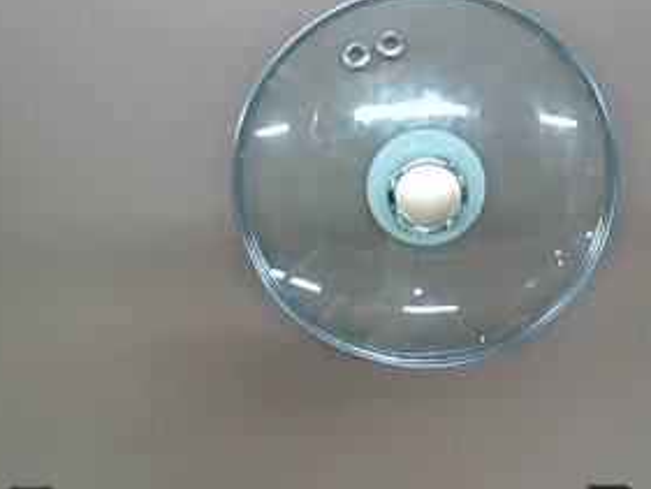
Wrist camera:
Q: If I'm looking through this camera, how far away is the point at [12, 325]?
A: ~59.3 centimeters
Q: what is distance of the point at [116, 473] to the camera
A: ~61.2 centimeters
Q: How far is the point at [59, 413] from where the picture was taken?
A: ~60.4 centimeters
Q: How far away does the point at [237, 75] sit from the point where this was shot?
A: ~54.7 centimeters
Q: Checking: how far is the point at [179, 376] from my camera right now?
A: ~59.4 centimeters
